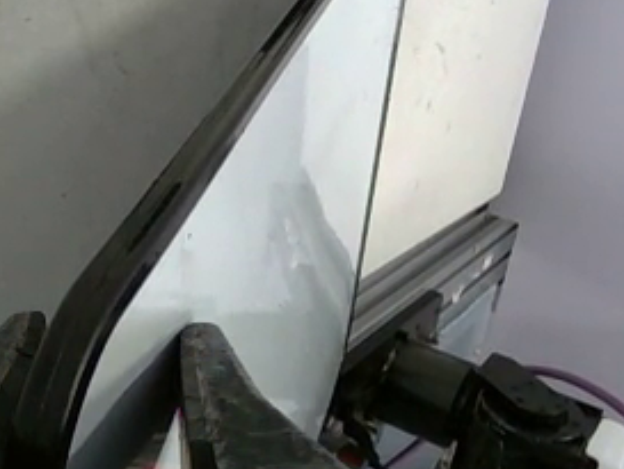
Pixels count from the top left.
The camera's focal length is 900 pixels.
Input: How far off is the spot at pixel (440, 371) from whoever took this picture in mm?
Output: 617 mm
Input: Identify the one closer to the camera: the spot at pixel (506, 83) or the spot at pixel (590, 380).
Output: the spot at pixel (506, 83)
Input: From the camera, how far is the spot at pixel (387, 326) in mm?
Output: 636 mm
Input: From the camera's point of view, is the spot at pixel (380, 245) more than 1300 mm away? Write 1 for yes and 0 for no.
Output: 0
